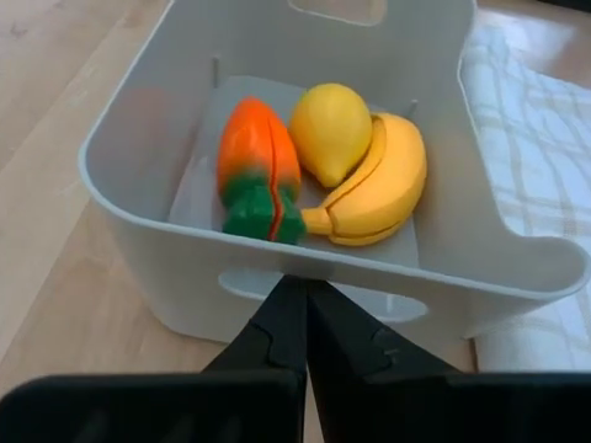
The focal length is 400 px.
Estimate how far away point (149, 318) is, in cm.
16.3
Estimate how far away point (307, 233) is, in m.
0.193
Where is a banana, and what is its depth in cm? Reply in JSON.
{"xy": [363, 211], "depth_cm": 18.4}
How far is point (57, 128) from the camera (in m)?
0.216
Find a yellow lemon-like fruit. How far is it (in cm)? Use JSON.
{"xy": [331, 118], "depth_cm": 19.7}
